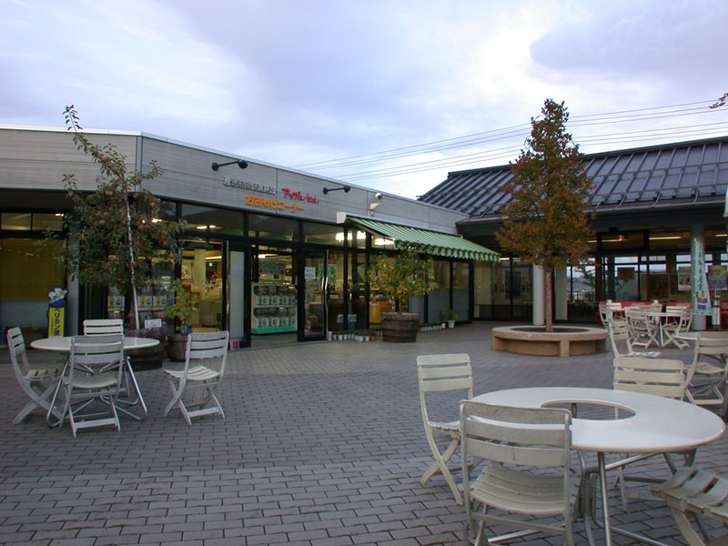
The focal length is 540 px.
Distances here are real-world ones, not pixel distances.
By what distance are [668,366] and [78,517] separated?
424 cm

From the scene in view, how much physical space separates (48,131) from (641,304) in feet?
50.9

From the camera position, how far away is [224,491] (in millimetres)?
3730

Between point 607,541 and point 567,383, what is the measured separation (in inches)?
208

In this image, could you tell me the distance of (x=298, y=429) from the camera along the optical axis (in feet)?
17.7

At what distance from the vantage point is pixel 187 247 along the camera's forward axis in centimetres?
1025

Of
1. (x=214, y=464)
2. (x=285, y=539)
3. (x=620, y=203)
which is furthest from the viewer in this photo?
(x=620, y=203)

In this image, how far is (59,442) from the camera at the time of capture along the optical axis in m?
4.84

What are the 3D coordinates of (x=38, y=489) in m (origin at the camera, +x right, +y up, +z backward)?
(-2.26, -1.50, -3.73)

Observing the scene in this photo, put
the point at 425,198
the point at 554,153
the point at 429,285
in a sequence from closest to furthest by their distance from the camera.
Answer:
1. the point at 554,153
2. the point at 429,285
3. the point at 425,198

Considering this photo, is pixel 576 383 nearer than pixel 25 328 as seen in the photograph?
Yes

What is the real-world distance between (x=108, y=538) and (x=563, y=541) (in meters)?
2.57

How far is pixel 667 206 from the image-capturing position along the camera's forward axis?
15.2m

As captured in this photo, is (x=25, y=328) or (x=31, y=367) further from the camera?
(x=25, y=328)

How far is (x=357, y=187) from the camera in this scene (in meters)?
14.2

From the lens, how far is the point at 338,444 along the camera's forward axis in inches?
193

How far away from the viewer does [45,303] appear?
11.9 meters

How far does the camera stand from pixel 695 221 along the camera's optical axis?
15234mm

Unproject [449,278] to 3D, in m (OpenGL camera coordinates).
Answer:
(2.89, -0.20, -18.20)

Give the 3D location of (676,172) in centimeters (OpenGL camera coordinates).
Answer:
(997, 321, -1712)

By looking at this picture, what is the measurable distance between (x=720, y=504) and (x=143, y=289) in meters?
8.41

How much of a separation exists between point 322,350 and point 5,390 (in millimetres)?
5836

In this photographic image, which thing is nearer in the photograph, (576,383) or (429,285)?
(576,383)
